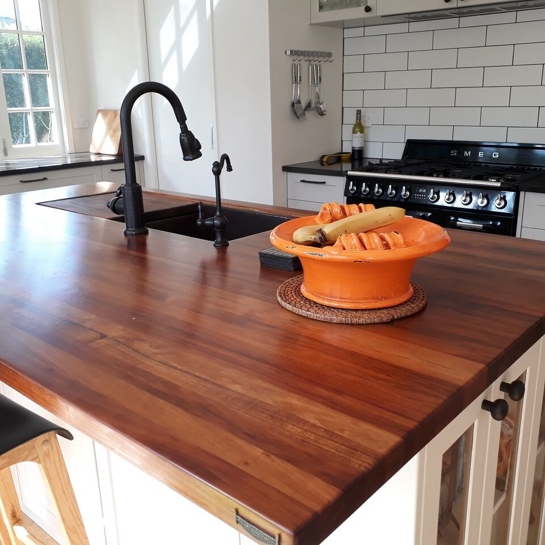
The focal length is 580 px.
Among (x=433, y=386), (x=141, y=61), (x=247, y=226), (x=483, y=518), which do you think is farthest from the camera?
(x=141, y=61)

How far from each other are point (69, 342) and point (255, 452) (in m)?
0.48

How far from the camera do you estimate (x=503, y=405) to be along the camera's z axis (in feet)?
3.25

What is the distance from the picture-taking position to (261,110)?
349cm

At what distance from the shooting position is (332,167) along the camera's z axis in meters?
3.50

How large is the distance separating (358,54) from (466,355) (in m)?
3.26

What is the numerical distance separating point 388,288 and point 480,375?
0.90ft

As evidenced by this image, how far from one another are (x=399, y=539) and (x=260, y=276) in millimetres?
681

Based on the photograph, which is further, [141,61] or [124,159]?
[141,61]

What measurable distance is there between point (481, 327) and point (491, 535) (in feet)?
1.60

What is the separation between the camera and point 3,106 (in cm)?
419

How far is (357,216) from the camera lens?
1171 mm

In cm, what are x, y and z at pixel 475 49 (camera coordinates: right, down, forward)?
(116, -127, 334)

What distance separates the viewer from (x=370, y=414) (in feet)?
2.51

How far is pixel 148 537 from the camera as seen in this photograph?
4.01 feet

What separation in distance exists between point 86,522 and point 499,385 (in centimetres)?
105

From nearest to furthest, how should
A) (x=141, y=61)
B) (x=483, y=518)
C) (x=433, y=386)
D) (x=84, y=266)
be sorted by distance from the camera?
(x=433, y=386), (x=483, y=518), (x=84, y=266), (x=141, y=61)

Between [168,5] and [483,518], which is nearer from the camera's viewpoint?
[483,518]

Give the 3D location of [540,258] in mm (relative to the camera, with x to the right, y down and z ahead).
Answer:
(679, -37, 1480)

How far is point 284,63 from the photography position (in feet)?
11.3

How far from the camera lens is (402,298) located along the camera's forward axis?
1130 millimetres

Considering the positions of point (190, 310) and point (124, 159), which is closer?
point (190, 310)

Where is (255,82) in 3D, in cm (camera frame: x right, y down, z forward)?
(-10, -113, 347)
